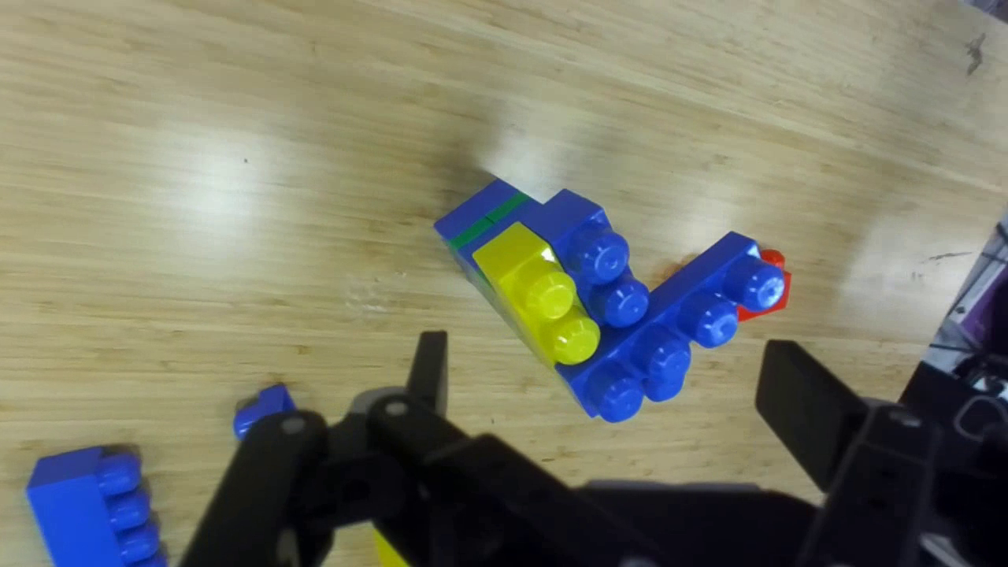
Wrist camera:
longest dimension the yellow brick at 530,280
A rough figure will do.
8 cm

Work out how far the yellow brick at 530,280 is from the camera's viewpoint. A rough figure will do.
27 cm

